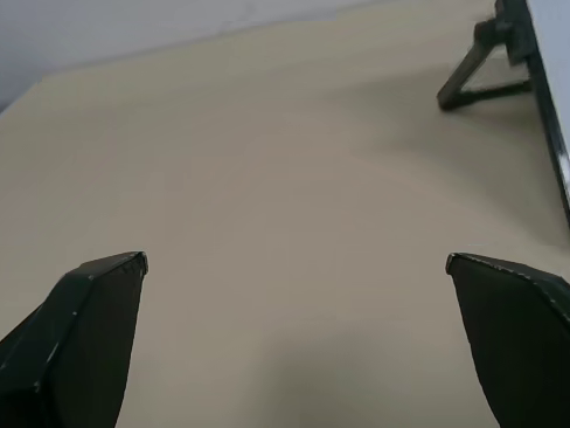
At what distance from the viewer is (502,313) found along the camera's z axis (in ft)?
0.274

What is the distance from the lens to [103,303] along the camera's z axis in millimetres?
74

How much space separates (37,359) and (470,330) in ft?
0.264

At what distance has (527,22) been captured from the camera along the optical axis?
0.665 feet

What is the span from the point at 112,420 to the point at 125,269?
0.089 feet

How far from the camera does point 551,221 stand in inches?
8.00

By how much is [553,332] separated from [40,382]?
0.073m

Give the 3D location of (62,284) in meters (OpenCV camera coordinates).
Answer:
(-0.036, 0.011, 0.072)

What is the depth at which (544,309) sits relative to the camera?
0.073 m

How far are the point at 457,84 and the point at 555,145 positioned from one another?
83 mm

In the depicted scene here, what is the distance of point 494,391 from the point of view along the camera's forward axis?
0.280 ft

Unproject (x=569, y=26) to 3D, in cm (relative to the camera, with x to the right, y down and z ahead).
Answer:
(12.0, -7.9, 20.2)

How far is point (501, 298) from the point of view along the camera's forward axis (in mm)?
84

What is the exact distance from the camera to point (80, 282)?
7.2 cm

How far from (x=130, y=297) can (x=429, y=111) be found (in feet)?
0.861

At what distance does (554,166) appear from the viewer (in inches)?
7.55

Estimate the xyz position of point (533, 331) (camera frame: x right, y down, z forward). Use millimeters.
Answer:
(40, 19, 75)
